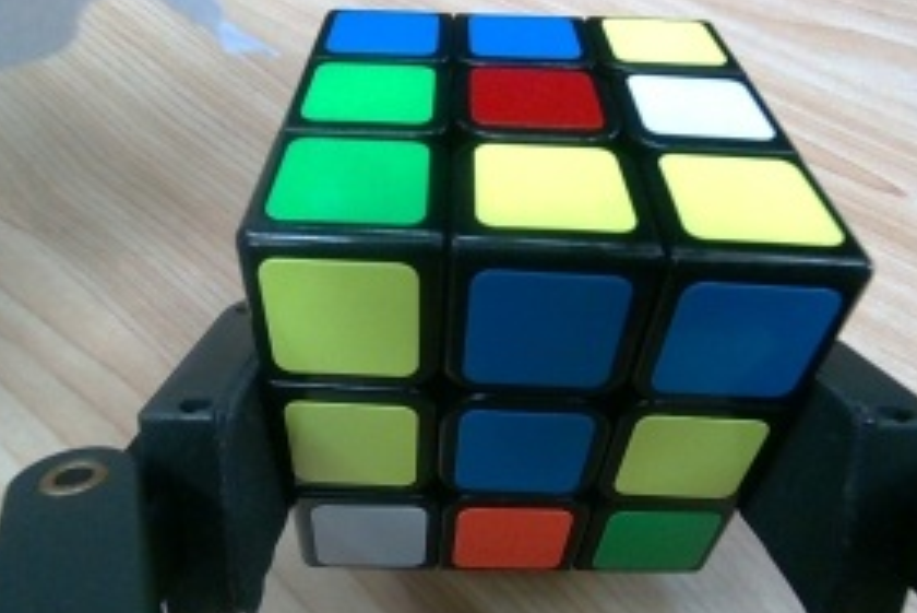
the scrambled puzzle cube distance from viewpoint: 6 cm
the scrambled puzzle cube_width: 5 cm
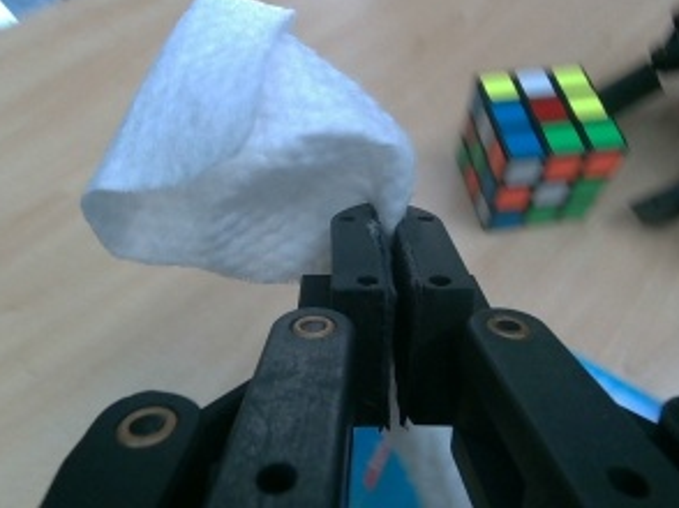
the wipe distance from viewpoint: 10 cm
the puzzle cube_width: 8 cm
